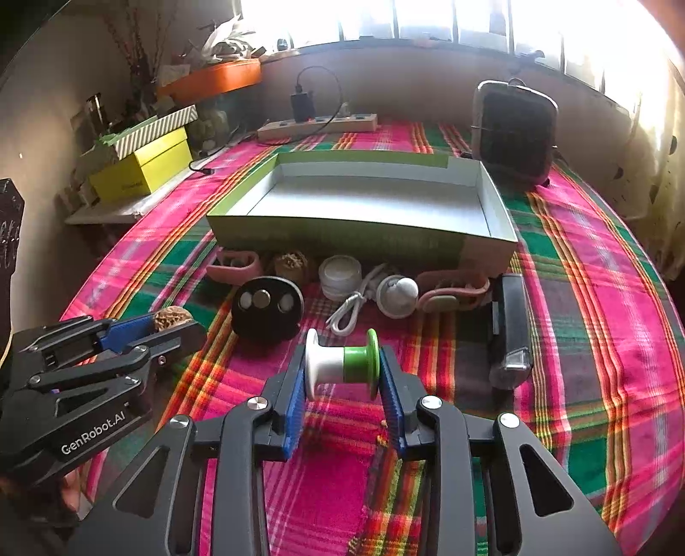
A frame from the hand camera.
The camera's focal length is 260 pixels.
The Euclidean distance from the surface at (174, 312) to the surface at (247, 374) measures 0.060 meters.
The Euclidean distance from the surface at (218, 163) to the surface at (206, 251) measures 0.289 meters.
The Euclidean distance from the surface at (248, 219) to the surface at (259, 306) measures 0.080 meters.
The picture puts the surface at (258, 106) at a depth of 0.581 meters.
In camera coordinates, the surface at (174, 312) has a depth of 0.139 meters.
